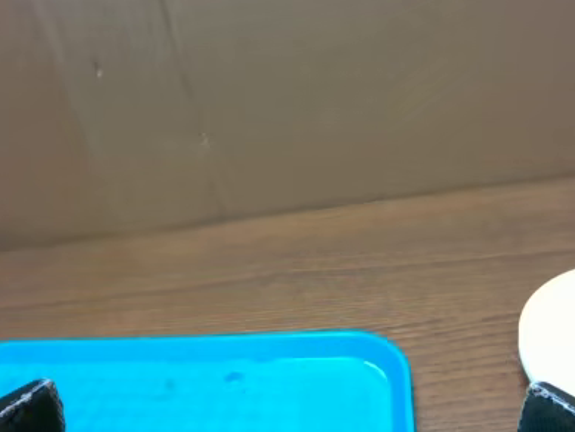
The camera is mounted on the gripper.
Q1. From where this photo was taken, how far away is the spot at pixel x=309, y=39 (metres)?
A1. 0.552m

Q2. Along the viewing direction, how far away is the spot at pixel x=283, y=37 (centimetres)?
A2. 55.4cm

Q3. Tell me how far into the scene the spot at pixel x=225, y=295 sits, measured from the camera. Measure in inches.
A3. 19.3in

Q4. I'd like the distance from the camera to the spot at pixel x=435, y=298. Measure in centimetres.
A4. 41.8cm

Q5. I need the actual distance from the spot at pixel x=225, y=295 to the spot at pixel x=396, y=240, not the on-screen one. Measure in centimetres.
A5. 19.5cm

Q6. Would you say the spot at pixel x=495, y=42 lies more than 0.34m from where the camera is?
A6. yes

